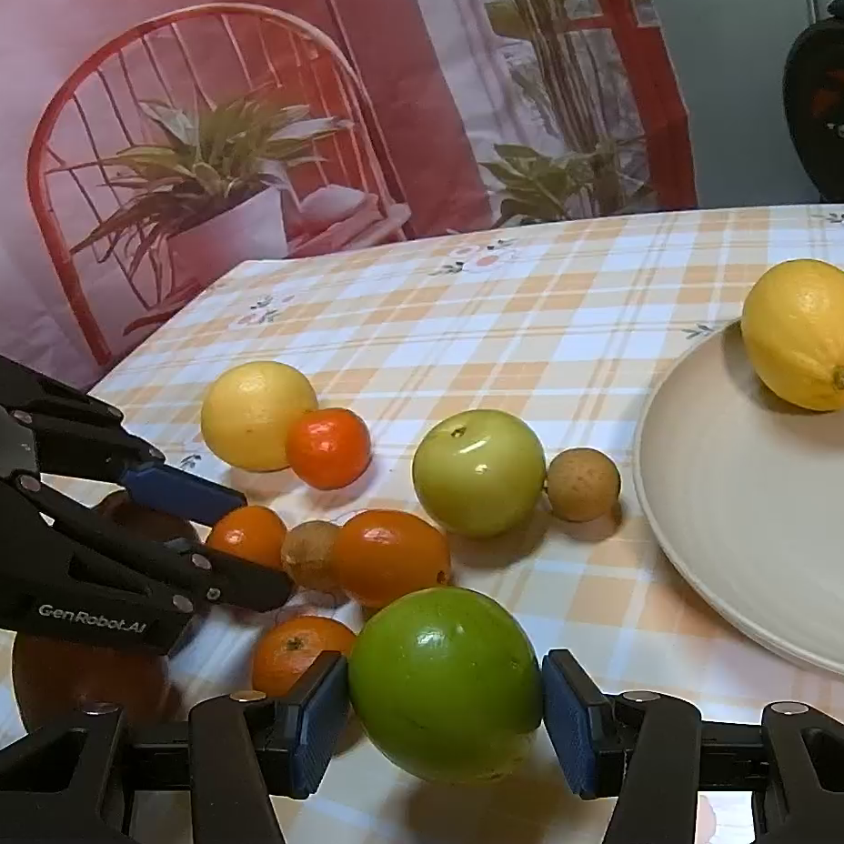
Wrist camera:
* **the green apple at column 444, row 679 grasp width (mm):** 38
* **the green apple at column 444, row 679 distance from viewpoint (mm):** 125
